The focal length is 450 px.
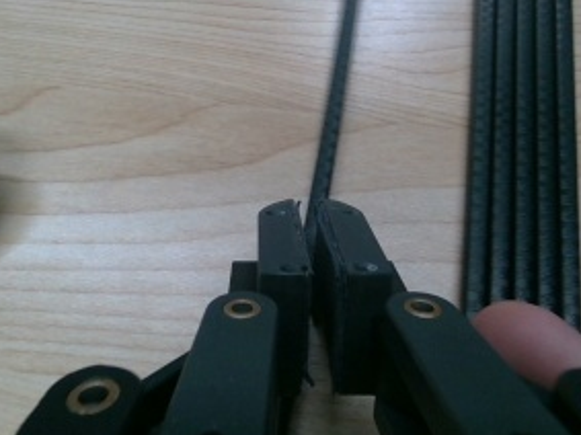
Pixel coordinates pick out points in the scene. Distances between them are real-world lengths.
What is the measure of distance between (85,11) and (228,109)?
0.236 feet

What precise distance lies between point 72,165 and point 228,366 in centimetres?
9.6

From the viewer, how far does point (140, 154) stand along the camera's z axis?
0.13 meters

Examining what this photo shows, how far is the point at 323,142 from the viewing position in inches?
5.25

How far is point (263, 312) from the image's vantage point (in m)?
0.07

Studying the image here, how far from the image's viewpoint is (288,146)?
133 millimetres

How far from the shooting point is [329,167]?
0.425ft

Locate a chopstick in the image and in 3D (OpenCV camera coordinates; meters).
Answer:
(335, 89), at (0.014, -0.041, 0.143)

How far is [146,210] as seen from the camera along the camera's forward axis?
4.83 inches

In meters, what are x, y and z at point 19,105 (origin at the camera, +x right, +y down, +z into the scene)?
(-0.087, -0.036, 0.138)

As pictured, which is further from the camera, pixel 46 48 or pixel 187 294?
pixel 46 48

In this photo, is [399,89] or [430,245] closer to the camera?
[430,245]

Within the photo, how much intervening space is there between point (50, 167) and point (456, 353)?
0.12 metres

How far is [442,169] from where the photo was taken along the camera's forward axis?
13.0cm

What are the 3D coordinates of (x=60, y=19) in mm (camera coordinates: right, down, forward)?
(-83, -72, 155)

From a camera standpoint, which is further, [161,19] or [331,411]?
[161,19]

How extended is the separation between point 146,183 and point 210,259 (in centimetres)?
3.1

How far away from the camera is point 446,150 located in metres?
0.13
